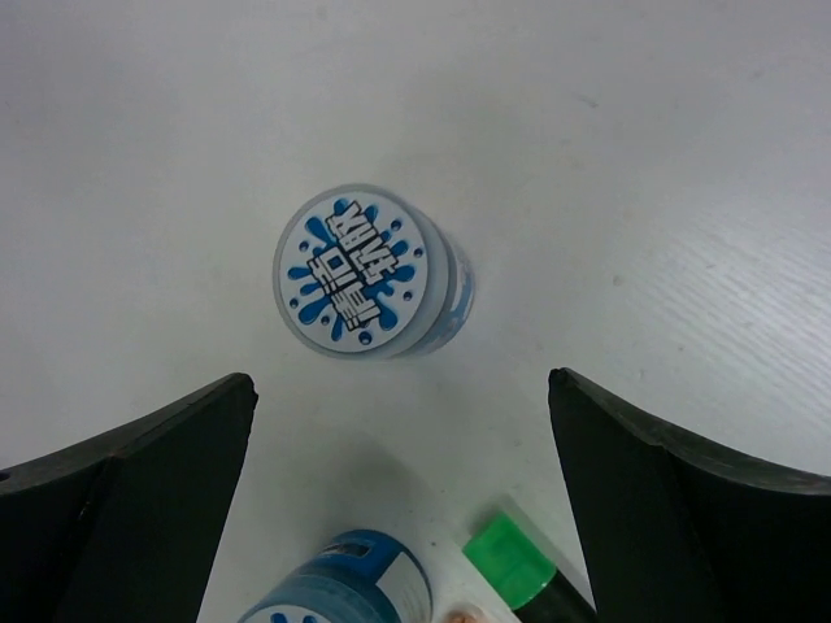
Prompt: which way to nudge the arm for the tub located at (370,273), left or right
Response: left

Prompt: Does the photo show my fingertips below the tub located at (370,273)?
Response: yes

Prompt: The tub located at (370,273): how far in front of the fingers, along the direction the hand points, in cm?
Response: ~4.7 cm

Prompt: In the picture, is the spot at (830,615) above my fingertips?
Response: no

